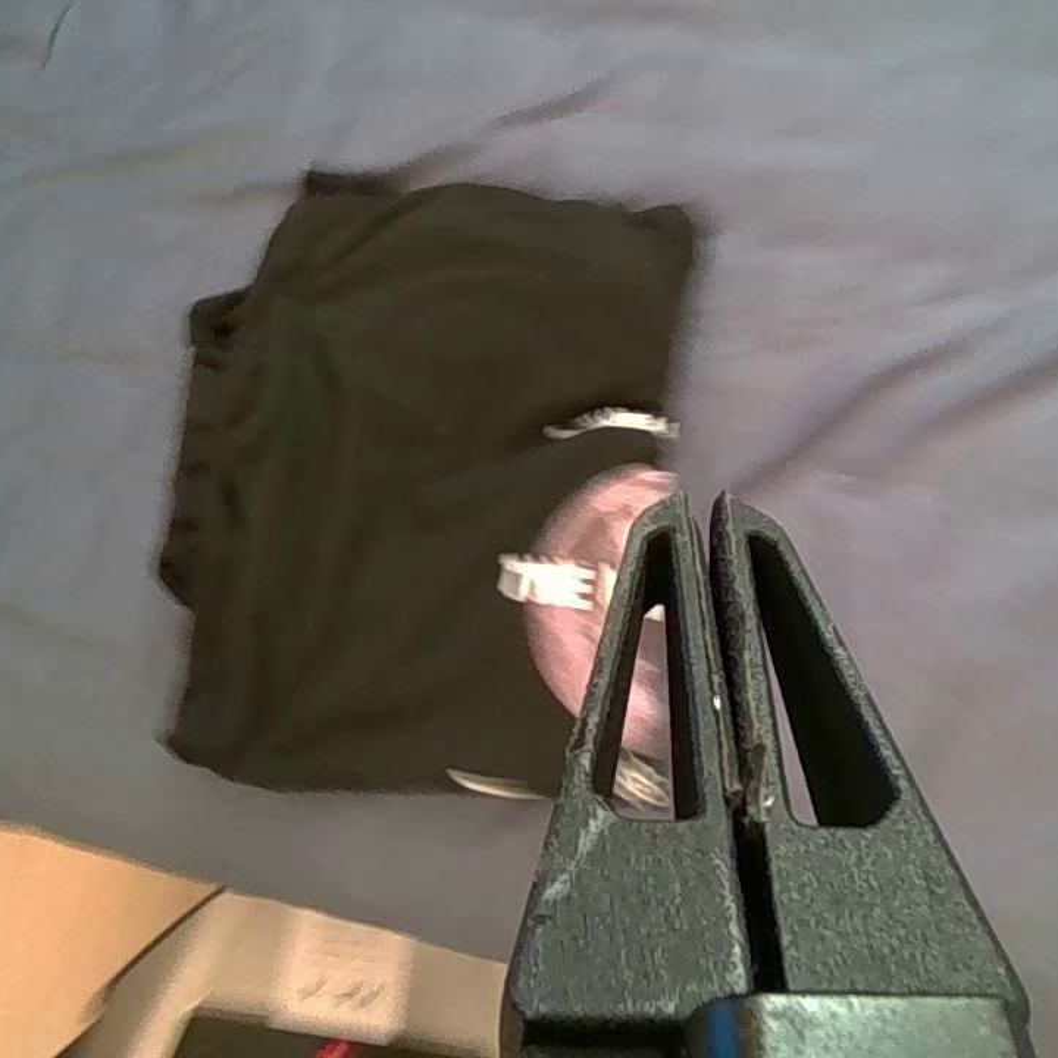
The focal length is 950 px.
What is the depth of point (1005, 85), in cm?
47.9
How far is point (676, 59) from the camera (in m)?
0.522
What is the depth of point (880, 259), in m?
0.467
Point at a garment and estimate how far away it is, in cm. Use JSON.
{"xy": [454, 313], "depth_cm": 46.7}
